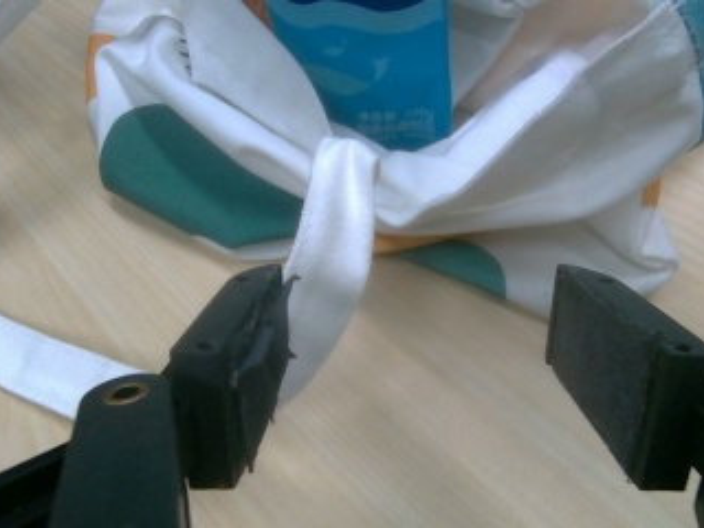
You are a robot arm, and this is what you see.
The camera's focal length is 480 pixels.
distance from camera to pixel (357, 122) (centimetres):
21.4
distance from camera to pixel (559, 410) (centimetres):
16.1
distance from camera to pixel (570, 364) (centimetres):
9.0
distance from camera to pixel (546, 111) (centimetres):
12.8
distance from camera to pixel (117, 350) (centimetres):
19.6
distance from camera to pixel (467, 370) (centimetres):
17.3
